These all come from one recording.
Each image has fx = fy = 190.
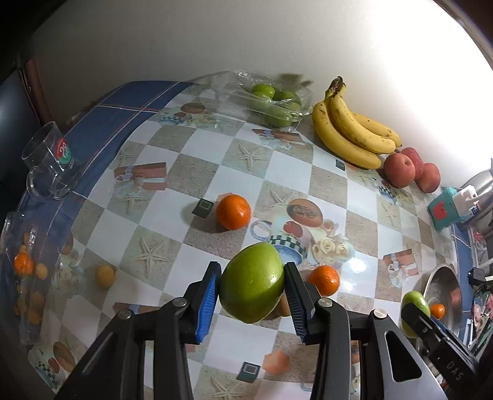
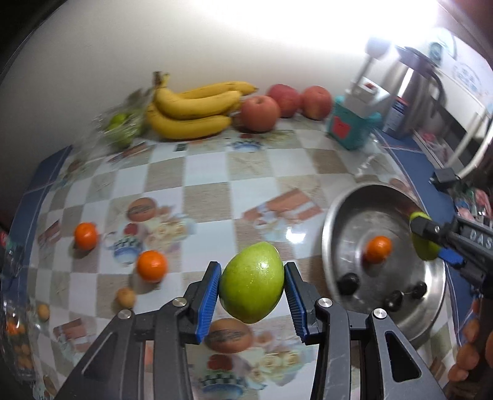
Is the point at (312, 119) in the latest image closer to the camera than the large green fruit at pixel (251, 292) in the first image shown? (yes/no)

no

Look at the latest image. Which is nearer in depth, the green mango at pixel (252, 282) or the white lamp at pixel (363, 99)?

the green mango

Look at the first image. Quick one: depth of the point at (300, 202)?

25.2 centimetres

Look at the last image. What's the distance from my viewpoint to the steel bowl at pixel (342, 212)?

22.1 centimetres

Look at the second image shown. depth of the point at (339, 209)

21.1 centimetres

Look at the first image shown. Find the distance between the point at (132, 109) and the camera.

31.3 centimetres

